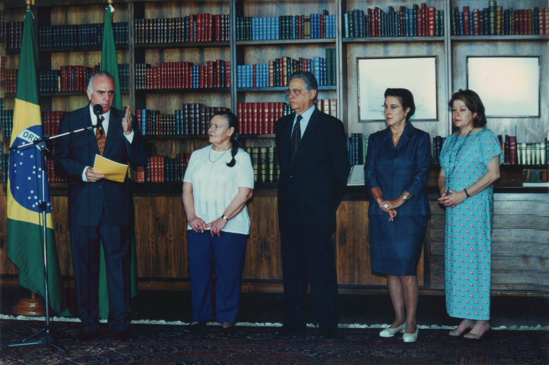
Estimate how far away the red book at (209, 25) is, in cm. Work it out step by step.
Opposite edges: (209, 13), (208, 41)
Actual size ≈ 24.7 cm
Apparent size = √((209 − 208)² + (41 − 13)²) = 28 px
Focal length ≈ 540 px
Distance = focal length × actual size ÷ apparent size = 540 × 24.7 ÷ 28 = 476.4 cm
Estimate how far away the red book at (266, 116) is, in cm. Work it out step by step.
Opposite edges: (265, 102), (265, 133)
Actual size ≈ 27.5 cm
Apparent size = 133 − 102 = 31 px
Distance = focal length × actual size ÷ apparent size = 540 × 27.5 ÷ 31 = 479.0 cm
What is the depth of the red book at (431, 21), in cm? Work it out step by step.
Opposite edges: (431, 6), (431, 36)
Actual size ≈ 25.3 cm
Apparent size = 36 − 6 = 30 px
Distance = focal length × actual size ÷ apparent size = 540 × 25.3 ÷ 30 = 455.4 cm
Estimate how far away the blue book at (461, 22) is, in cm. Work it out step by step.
Opposite edges: (460, 11), (461, 35)
Actual size ≈ 20.3 cm
Apparent size = √((461 − 460)² + (35 − 11)²) = 24 px
Distance = focal length × actual size ÷ apparent size = 540 × 20.3 ÷ 24 = 456.8 cm
